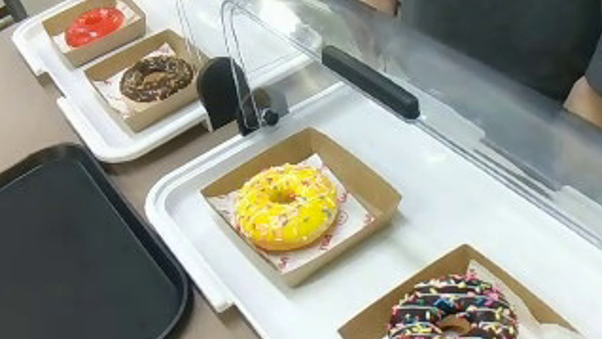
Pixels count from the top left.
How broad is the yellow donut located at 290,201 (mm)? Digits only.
85
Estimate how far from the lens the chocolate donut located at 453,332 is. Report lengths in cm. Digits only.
46.7
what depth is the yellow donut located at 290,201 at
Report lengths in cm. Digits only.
60.2
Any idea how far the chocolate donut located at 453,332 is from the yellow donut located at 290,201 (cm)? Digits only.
20.3
